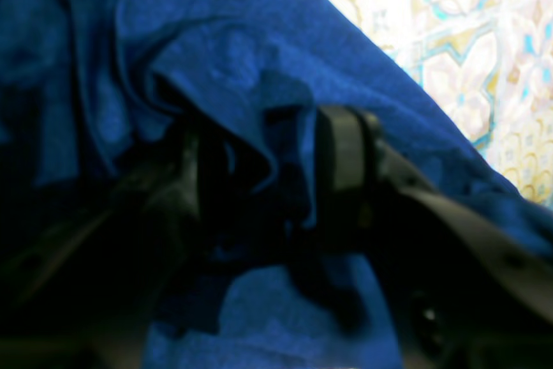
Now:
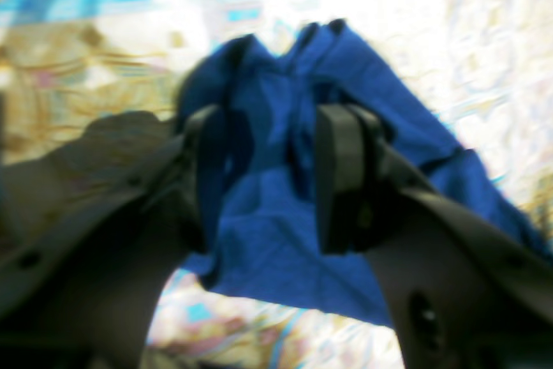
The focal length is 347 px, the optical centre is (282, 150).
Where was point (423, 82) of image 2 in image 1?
[366, 2]
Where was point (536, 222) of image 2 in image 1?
[523, 187]
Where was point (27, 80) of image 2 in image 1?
out of view
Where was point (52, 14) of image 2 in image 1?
out of view
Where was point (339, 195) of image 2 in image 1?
on the gripper
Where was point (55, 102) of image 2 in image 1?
out of view
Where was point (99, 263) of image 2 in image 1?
on the gripper
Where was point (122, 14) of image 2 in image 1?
out of view
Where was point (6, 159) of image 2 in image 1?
out of view
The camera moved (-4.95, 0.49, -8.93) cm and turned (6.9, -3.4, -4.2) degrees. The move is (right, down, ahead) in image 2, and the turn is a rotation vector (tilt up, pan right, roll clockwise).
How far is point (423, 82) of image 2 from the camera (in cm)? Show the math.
Same point in image 1: (366, 2)
Lens distortion: small
Without the rotation = (366, 2) rotated by (-6.9, 3.4, 4.2) degrees = (393, 54)
Parallax in x = 393 − 423 = -30 px
Pixels from centre = 393 − 282 = 111 px
Depth = (focal length × move right − pixels from centre × move ahead) ÷ parallax = (347 × (-4.95) − 111 × (-8.93)) ÷ (-30) = (-1717.65 − (-991.23)) ÷ (-30) = -726.42 ÷ (-30) = 24.2 cm
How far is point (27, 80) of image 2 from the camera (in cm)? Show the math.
Same point in image 1: out of view, so can't triangulate
Depth ≈ 14.1 cm
